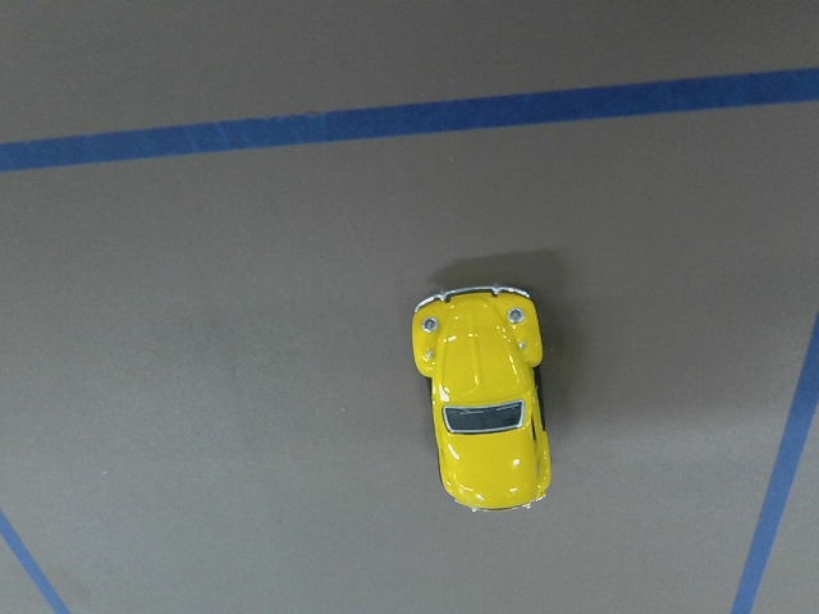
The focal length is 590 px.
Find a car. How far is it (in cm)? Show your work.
Pixel: (476, 335)
Opposite edges: (473, 286), (488, 510)
Apparent span = sqrt((488 - 473)^2 + (510 - 286)^2) = 225 px
Real span: about 8.8 cm
Depth = focal length * real span / apparent span = 590 * 8.8 / 225 = 23.1 cm
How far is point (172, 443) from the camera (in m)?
0.28
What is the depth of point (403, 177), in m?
0.21
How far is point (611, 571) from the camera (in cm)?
30.5
